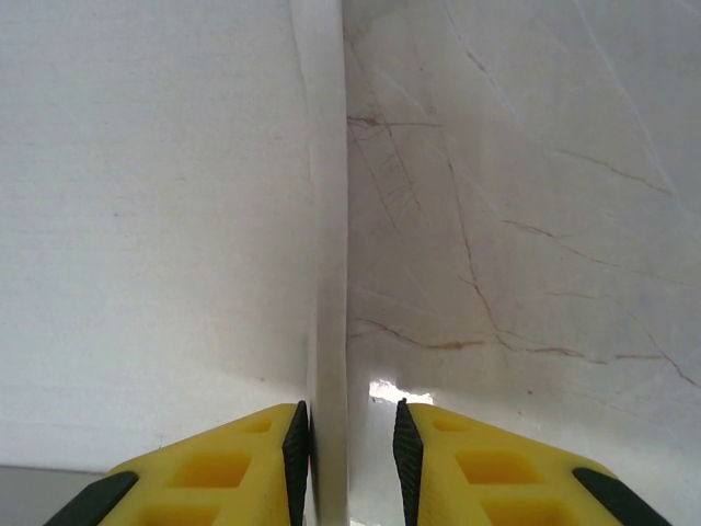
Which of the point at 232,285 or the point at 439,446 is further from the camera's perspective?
the point at 232,285

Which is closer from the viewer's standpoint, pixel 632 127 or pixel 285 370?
pixel 632 127

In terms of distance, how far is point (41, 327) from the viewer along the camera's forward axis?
115 millimetres

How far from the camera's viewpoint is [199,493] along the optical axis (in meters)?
0.057

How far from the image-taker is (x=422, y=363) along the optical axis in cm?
10.3

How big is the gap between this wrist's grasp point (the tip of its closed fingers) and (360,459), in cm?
2.6

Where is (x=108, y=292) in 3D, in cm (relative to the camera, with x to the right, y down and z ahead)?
(-6.0, 0.7, 10.9)

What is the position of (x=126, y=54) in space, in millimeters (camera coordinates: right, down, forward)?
(-48, -46, 93)

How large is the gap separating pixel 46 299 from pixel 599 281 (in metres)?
0.136

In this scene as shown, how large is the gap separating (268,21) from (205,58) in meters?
0.016

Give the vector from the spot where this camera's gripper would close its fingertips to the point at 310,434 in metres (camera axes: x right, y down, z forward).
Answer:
(-0.009, 0.004, 0.005)

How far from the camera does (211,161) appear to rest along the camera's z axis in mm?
97

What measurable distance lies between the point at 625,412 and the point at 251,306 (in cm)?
9.2

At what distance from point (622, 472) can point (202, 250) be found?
0.115 m

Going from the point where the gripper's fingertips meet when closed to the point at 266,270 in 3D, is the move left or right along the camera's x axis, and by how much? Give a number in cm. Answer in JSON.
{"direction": "left", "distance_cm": 2.0}

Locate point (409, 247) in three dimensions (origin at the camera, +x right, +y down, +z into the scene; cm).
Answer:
(1.4, -0.4, 9.6)

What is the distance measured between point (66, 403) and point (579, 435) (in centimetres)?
13.6

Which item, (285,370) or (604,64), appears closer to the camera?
(604,64)

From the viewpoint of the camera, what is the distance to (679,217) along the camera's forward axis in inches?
3.42

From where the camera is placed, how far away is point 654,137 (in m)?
0.084

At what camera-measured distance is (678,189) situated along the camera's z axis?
0.281ft

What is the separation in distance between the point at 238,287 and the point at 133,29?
0.061 m

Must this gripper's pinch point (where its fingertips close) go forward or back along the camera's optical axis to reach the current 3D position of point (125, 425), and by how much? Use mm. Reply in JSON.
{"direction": "forward", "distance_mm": 26}

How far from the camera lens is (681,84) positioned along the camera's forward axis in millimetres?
81

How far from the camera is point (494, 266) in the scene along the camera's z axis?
9.5cm
